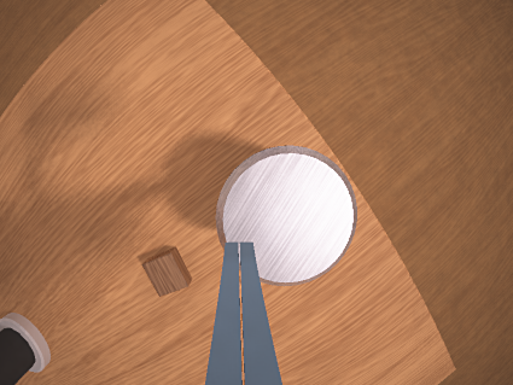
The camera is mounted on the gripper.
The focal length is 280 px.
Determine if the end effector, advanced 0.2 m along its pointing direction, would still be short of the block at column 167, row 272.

no

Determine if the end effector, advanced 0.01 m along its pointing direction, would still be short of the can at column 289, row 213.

yes

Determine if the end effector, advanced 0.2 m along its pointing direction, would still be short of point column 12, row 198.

no

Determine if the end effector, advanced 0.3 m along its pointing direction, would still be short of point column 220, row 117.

no

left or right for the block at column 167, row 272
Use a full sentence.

To center on the block at column 167, row 272, the arm must translate left.

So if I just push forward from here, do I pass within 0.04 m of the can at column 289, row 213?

yes

